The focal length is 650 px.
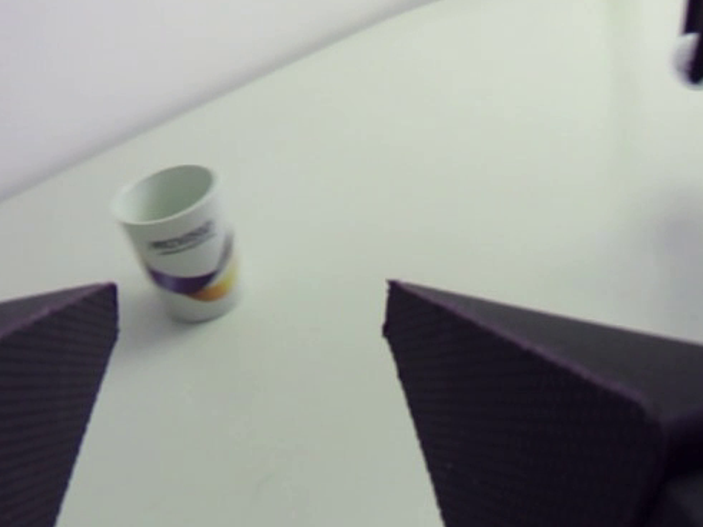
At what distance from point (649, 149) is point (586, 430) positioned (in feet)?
1.842

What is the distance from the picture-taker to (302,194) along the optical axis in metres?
0.619

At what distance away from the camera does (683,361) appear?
0.063 metres

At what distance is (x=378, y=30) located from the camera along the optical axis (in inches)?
37.35

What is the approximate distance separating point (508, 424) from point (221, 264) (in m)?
0.410

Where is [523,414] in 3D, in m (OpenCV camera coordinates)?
(0.021, 0.019, 0.075)

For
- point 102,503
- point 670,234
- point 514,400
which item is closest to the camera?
point 514,400

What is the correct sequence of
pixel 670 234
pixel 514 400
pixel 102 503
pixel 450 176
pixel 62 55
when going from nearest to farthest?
pixel 514 400 → pixel 102 503 → pixel 670 234 → pixel 450 176 → pixel 62 55

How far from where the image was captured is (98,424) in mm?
421

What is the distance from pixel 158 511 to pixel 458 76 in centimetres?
60.0

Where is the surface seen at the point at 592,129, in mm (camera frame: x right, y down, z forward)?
(240, -121, 602)

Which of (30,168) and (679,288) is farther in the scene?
(30,168)

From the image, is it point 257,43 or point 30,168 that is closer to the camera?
point 30,168

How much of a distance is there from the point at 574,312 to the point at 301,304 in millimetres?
200

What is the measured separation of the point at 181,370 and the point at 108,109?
477 mm

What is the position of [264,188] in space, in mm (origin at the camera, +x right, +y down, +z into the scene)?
(-87, -74, 641)

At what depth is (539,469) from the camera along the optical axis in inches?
2.82

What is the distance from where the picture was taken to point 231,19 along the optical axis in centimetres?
84.8

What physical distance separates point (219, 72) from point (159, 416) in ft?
1.929

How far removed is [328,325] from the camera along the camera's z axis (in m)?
0.469

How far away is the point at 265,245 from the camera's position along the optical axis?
56.3cm

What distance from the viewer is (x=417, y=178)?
60.0 centimetres

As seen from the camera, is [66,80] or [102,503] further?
[66,80]
